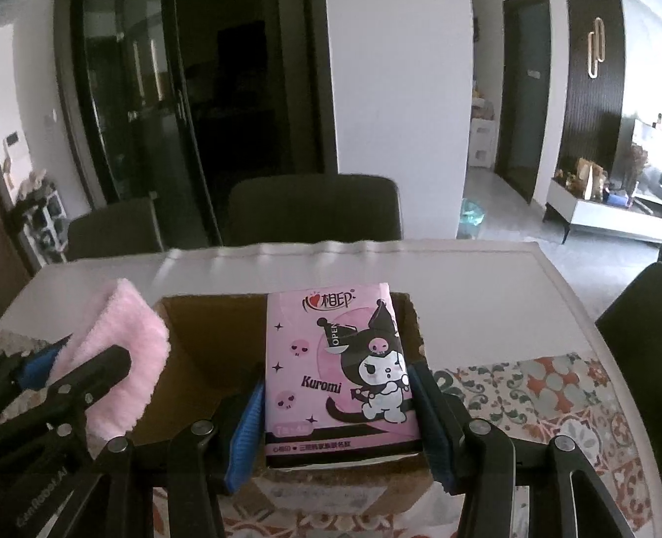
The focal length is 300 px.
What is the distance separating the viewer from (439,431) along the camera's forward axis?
7.0 cm

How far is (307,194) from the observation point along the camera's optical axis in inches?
23.59

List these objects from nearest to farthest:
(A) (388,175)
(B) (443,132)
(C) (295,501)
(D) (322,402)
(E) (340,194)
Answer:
(D) (322,402)
(C) (295,501)
(E) (340,194)
(B) (443,132)
(A) (388,175)

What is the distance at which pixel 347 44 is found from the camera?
38.59 inches

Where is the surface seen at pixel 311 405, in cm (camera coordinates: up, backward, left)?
(-4.5, -9.2, 0.7)

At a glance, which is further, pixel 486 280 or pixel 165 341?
pixel 486 280

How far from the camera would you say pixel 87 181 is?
1.370 meters

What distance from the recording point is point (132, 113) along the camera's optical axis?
1.255 m

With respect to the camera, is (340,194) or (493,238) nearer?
(340,194)

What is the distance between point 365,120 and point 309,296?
1.247 m

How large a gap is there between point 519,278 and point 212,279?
1.811ft

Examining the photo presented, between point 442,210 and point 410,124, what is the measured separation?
0.464 m

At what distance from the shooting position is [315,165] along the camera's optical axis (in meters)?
1.450

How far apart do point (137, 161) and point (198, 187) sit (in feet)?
1.502

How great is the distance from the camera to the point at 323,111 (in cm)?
116.3

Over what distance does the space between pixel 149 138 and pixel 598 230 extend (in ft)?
10.247

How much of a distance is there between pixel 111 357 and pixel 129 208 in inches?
27.04

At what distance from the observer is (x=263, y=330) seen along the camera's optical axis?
10.37 inches

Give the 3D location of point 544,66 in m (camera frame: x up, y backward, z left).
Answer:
(1.822, -1.715, -1.831)

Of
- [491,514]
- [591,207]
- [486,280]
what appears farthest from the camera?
[591,207]

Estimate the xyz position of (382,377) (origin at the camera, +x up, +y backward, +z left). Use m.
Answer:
(-0.036, -0.097, -0.017)

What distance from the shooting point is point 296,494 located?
0.146 m
